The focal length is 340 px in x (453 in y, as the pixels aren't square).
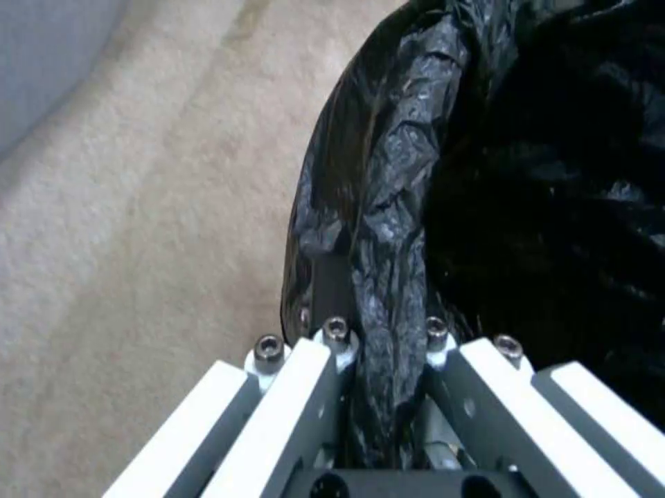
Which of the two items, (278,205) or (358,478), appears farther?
(278,205)

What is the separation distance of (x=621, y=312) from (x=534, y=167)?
0.083 meters

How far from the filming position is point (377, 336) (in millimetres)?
93

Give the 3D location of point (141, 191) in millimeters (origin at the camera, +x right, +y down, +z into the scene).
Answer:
(-251, -57, 442)

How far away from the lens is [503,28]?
0.471 feet

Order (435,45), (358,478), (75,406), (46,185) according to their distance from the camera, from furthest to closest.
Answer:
(46,185) > (75,406) > (435,45) > (358,478)

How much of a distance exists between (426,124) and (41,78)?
502 millimetres

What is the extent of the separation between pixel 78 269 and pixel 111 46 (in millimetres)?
308

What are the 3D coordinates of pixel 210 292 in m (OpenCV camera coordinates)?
(-0.150, 0.040, 0.415)

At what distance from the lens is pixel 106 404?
0.329 m

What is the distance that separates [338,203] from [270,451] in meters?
0.084

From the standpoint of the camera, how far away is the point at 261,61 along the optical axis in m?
0.640

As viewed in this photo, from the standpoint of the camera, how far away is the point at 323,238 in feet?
0.438

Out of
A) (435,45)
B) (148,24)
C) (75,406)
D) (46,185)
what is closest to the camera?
(435,45)

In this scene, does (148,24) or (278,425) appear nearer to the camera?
(278,425)

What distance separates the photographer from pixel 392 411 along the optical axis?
0.085m

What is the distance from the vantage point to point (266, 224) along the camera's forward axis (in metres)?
0.485

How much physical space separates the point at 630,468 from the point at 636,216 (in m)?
0.179

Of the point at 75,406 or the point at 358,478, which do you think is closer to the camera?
the point at 358,478

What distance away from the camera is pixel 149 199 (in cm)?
44.2

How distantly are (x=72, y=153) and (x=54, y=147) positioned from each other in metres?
0.019

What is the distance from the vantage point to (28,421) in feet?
0.998

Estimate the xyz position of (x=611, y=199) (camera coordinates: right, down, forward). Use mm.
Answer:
(159, -22, 195)
